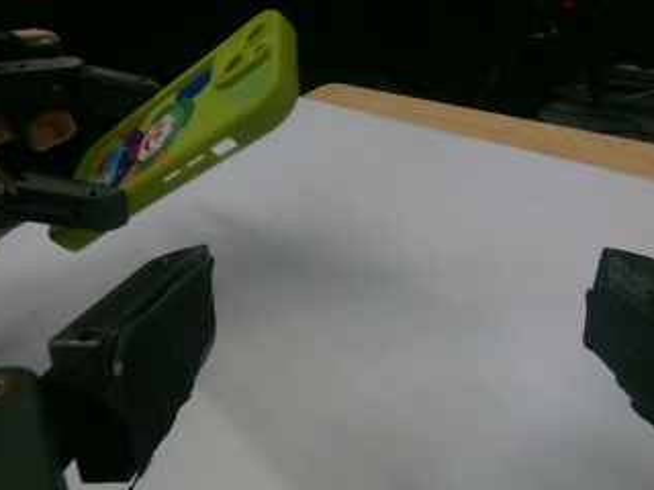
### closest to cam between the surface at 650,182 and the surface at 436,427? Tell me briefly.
The surface at 436,427 is nearer the lens.

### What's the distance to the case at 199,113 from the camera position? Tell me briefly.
Depth: 20.2 centimeters.

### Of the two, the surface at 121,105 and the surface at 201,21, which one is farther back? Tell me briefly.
The surface at 201,21 is deeper.

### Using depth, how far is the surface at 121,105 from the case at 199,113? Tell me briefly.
They're about 7.9 centimeters apart.

